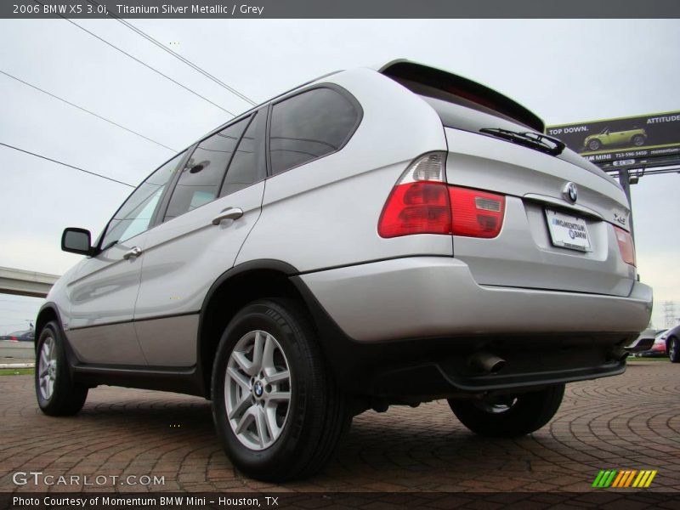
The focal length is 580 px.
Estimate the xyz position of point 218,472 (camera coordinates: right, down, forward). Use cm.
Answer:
(-60, 107, 285)

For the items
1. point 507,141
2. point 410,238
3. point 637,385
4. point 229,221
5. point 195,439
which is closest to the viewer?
point 410,238

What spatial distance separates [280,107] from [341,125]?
68 centimetres

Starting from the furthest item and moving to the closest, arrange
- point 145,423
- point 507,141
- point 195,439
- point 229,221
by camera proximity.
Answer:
point 145,423
point 195,439
point 229,221
point 507,141

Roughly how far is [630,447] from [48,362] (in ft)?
15.1

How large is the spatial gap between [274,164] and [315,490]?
1.57 metres

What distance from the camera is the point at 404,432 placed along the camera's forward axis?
415cm

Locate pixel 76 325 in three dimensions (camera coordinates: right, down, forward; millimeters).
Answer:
(-2103, 566, 4598)

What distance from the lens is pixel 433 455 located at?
3.32 m

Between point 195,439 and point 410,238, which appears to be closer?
point 410,238

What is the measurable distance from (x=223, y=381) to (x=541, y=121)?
2.39m

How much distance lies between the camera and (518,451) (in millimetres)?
3387

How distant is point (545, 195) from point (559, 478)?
134 cm

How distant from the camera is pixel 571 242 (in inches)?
101

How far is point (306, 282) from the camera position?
2426 millimetres

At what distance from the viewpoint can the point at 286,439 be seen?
2432 mm

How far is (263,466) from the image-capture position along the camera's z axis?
253 centimetres

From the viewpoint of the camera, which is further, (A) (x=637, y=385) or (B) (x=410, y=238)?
(A) (x=637, y=385)

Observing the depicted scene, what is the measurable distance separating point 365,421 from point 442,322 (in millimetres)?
2914

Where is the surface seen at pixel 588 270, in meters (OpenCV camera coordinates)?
(1.11, 0.07, 2.58)

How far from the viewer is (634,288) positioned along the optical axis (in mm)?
2883

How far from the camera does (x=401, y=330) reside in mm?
2143

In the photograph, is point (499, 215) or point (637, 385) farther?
point (637, 385)
